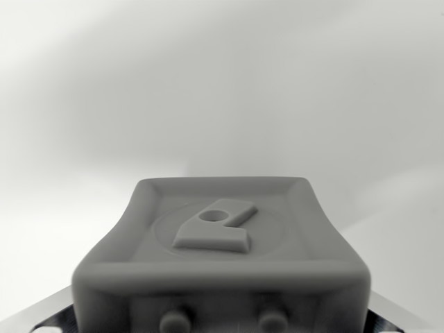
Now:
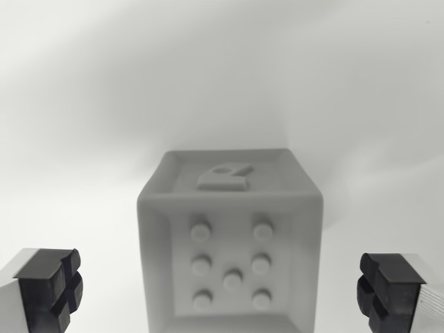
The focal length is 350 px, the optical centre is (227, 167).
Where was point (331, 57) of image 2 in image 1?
[336, 53]
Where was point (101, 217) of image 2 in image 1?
[84, 229]
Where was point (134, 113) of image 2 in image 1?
[119, 115]
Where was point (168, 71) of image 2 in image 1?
[156, 69]
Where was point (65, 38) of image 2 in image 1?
[41, 32]
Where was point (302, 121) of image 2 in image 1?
[305, 123]
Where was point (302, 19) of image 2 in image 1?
[304, 11]
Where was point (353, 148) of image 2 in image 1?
[360, 153]
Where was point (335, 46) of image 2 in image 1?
[341, 40]
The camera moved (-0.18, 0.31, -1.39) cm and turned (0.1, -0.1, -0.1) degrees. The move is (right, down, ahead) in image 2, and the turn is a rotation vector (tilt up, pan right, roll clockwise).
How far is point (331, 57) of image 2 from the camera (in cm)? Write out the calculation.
Match in image 1: (336, 53)
Lens distortion: small
Corrected for the turn = (336, 53) rotated by (-0.1, 0.1, 0.1) degrees = (337, 54)
Disparity in x = 337 - 331 = 6 px, too small to triangulate
Estimated depth ~ 14.1 cm
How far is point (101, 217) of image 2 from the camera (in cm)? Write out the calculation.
Match in image 1: (84, 229)
Lens distortion: small
Corrected for the turn = (84, 229) rotated by (-0.1, 0.1, 0.1) degrees = (85, 229)
Disparity in x = 85 - 101 = -16 px
Pixels from centre = 85 - 227 = -142 px
Depth = (focal length * move right - pixels from centre * move ahead) / disparity = (350 * (-0.18) - (-142) * (-1.39)) / (-16) = (-63 - 197.38) / (-16) = -260.38 / (-16) = 16.3 cm
